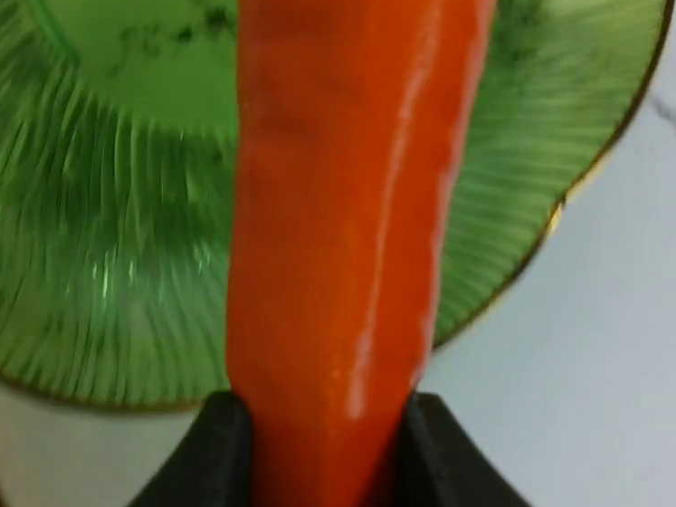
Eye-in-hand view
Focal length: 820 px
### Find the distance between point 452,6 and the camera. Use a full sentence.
The distance from the camera to point 452,6 is 9.2 centimeters.

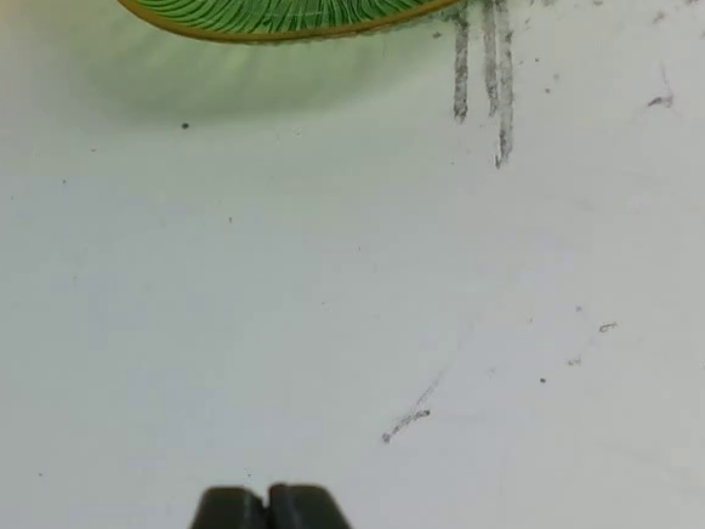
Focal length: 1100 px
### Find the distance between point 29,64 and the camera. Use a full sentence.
The distance from the camera to point 29,64 is 45.0 centimeters.

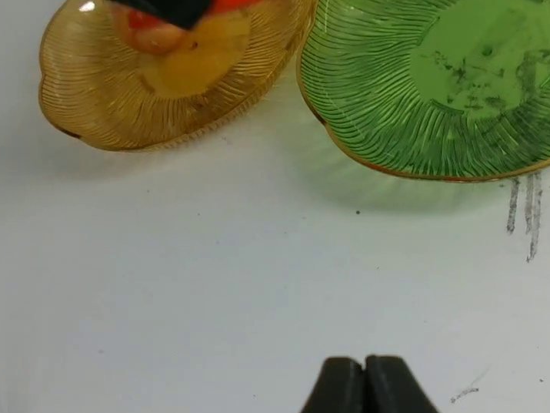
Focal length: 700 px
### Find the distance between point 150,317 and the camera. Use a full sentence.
The distance from the camera to point 150,317 is 51.8 centimeters.

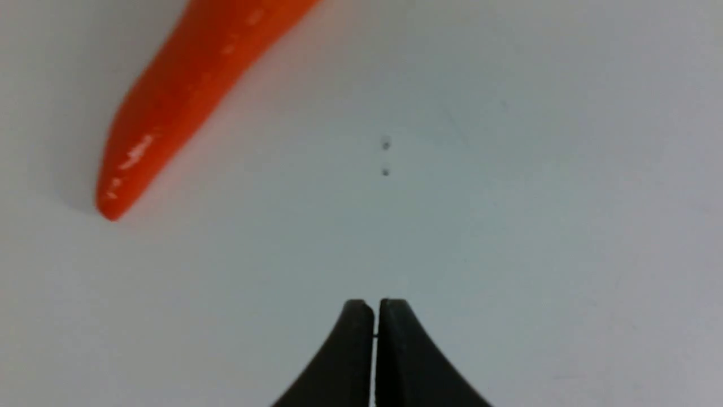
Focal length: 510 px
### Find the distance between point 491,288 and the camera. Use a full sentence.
The distance from the camera to point 491,288 is 20.6 centimeters.

